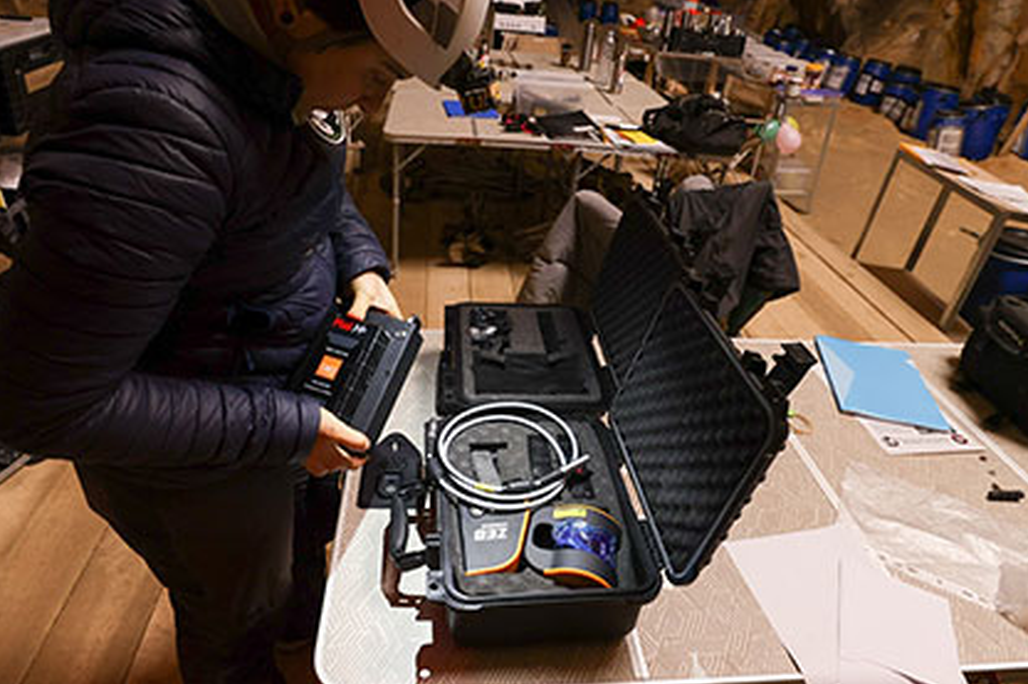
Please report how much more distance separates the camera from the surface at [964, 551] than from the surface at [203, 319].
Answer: 20 cm.
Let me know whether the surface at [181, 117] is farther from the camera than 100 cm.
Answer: Nope.
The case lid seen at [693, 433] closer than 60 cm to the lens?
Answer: Nope.
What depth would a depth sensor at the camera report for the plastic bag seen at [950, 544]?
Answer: 110 cm.
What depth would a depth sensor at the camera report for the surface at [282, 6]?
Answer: 75 cm.
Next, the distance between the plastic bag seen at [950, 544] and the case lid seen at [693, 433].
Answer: 45 cm.
